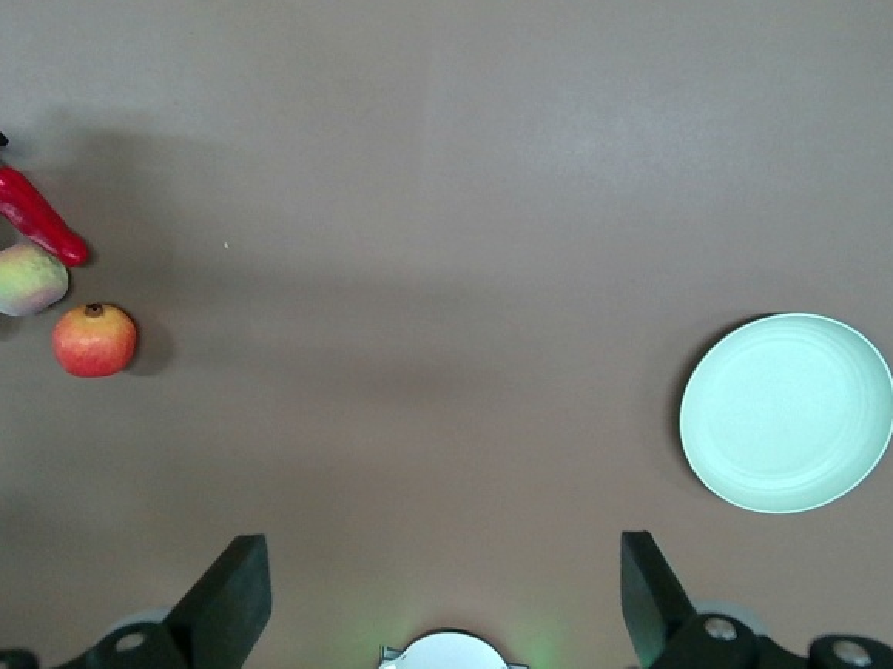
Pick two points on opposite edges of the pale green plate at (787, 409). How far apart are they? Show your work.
Physical size ≈ 21.7 cm
Edges: (788, 315), (788, 512)
Size in the image = 512 − 315 = 197 px
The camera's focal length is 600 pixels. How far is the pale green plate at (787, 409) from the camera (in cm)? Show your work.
Distance from the camera = focal length × physical size ÷ size in the image = 600 × 21.7 ÷ 197 = 66.1 cm
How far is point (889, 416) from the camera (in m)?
0.626
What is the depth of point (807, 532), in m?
0.672
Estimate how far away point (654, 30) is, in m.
0.574
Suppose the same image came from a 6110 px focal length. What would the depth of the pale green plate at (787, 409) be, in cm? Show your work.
Distance from the camera = focal length × physical size ÷ size in the image = 6110 × 21.7 ÷ 197 = 673.0 cm
